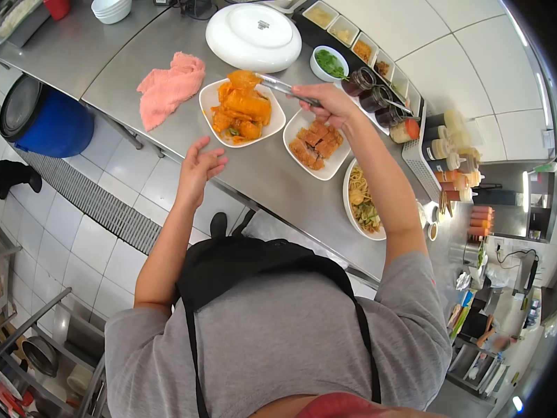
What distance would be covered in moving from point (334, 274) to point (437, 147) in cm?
50.4

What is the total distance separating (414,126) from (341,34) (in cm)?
35.3

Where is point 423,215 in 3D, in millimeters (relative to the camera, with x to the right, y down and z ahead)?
(449, 15, 551)

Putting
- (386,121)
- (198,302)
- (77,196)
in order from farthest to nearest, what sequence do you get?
(77,196)
(386,121)
(198,302)

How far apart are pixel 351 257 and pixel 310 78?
0.50 metres

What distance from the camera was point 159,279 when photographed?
29.1cm

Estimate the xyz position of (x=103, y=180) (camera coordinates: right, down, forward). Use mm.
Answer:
(-1031, -185, 957)

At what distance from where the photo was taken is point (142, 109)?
328 mm

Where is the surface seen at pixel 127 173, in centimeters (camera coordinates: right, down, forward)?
(-86.6, -21.7, 100.6)

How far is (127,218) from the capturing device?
1.03 m

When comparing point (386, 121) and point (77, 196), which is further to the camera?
point (77, 196)

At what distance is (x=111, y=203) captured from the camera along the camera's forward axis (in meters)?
0.99

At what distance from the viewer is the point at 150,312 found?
0.24 metres

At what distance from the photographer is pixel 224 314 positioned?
0.657 feet

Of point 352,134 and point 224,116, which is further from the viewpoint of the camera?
point 224,116

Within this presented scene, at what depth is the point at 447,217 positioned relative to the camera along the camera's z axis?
74.3 centimetres

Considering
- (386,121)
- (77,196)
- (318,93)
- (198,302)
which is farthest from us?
(77,196)

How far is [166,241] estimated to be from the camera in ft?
1.02

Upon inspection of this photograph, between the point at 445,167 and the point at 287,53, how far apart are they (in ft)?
1.87

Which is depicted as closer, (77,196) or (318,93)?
(318,93)

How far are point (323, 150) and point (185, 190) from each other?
0.953 ft

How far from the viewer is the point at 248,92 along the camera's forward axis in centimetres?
32.0

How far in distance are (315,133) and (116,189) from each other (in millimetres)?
1175
